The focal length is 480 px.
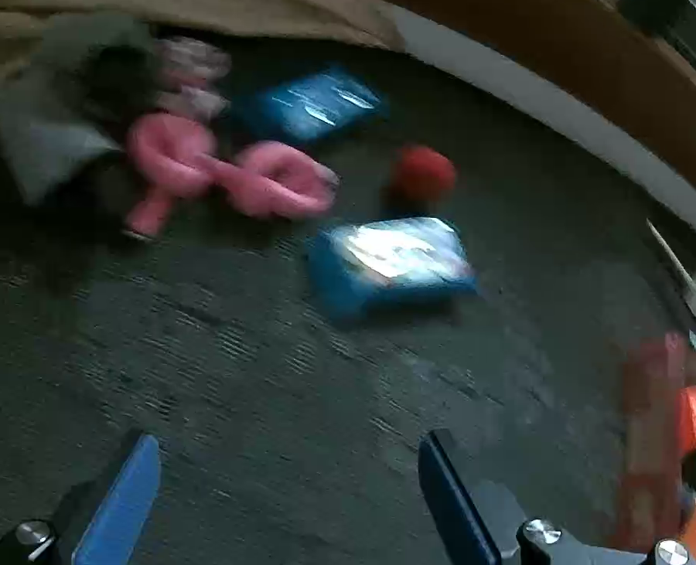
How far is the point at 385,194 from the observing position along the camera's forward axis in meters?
0.336

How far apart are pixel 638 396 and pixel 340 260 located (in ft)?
0.931

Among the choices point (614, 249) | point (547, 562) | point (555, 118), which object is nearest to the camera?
point (547, 562)

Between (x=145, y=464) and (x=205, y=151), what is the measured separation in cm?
20.6

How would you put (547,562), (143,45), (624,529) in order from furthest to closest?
(624,529) > (143,45) > (547,562)

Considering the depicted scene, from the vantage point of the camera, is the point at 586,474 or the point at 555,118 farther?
the point at 555,118

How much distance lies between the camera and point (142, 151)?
24.1cm

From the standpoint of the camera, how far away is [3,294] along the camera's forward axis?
204 mm

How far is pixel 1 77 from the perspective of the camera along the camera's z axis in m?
0.248

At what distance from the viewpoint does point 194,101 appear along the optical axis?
0.903 ft

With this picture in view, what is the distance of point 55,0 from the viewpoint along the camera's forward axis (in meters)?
0.248

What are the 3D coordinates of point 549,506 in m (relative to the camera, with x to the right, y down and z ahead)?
(0.143, 0.149, 0.279)

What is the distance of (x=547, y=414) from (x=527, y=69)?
341 mm

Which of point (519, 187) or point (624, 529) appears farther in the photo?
point (519, 187)

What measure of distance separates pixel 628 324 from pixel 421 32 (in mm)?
339

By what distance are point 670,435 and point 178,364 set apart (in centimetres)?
34.9

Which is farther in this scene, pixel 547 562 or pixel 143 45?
pixel 143 45

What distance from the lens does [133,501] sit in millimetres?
89

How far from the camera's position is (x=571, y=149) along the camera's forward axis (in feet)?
1.594

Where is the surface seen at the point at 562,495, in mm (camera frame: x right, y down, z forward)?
(156, 146, 287)

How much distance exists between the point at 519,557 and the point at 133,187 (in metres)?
0.251

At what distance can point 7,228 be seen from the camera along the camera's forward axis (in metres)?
0.219

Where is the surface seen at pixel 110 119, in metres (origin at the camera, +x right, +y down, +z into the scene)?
(-0.130, -0.094, 0.232)
